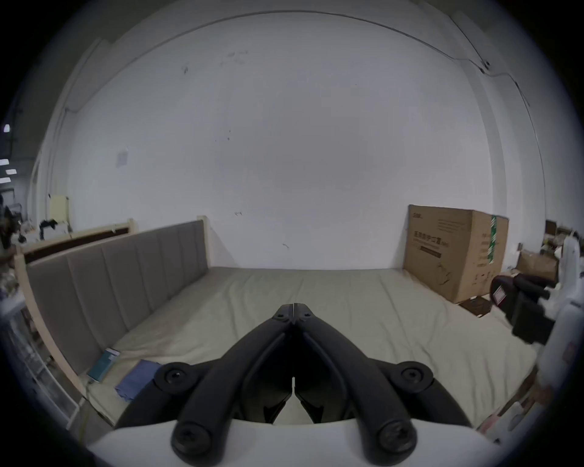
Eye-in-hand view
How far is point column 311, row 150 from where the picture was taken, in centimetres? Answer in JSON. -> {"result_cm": 106.5}
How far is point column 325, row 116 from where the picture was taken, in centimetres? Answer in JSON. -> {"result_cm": 101.1}
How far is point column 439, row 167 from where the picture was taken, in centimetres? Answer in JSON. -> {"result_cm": 102.1}
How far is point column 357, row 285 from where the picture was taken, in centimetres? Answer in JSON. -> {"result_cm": 91.8}
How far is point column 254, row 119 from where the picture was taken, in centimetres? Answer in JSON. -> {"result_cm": 103.0}
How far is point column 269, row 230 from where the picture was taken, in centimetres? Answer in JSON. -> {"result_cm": 116.9}
